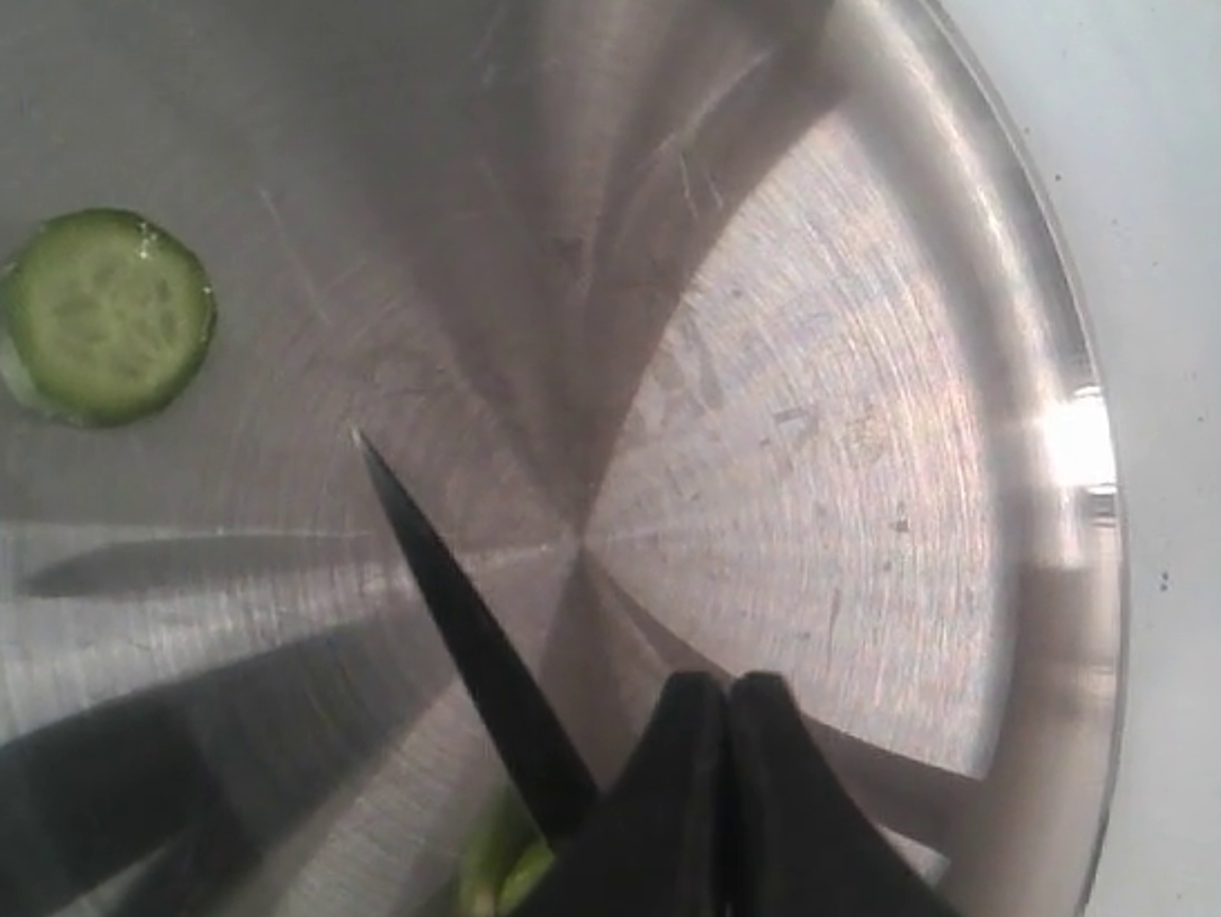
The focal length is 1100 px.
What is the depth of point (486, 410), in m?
0.170
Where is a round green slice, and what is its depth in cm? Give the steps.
Position in the image: (101, 314)
Endpoints: (108, 209), (108, 426)
Apparent span = 426 − 209 = 217 px
Physical span ≈ 2.6 cm
Depth = focal length × physical span ÷ apparent span = 1100 × 2.6 ÷ 217 = 13.2 cm
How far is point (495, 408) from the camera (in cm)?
17.1
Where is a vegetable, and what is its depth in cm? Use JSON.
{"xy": [504, 871], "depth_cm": 16.4}
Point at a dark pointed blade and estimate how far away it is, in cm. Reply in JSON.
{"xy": [468, 622], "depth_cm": 16.4}
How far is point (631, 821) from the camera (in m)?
0.085
